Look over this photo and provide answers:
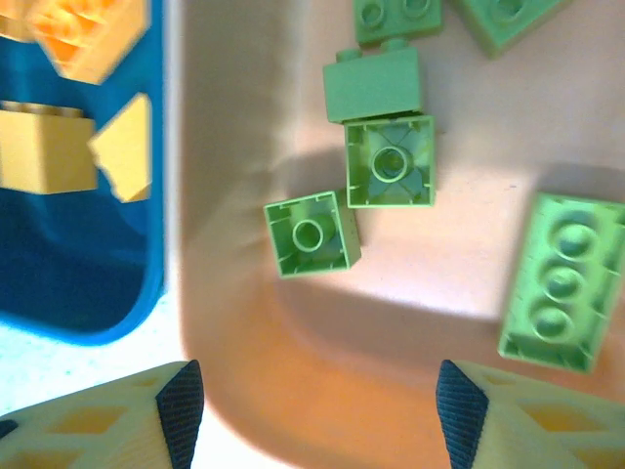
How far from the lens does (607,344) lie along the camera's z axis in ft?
0.478

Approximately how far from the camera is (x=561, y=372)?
0.153 metres

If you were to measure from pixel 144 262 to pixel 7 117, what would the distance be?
95 mm

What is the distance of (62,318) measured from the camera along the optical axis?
0.535 ft

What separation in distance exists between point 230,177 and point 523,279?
11.9cm

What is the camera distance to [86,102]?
0.205 m

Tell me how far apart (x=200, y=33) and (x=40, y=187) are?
0.414 feet

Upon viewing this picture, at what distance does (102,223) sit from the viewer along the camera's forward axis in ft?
0.720

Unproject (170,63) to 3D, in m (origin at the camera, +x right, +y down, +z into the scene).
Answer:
(-0.043, -0.052, 0.113)

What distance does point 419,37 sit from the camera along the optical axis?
0.479ft

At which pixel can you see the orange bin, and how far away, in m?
(391, 390), 0.168 m

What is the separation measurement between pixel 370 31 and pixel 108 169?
0.414 ft

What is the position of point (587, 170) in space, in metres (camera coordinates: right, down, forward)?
(0.099, -0.025, 0.137)

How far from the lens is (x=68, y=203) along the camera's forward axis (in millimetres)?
225

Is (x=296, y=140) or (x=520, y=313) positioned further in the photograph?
(x=296, y=140)

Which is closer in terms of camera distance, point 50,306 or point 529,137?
point 529,137

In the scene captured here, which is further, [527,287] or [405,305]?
[405,305]

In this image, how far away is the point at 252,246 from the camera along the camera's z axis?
6.57 inches
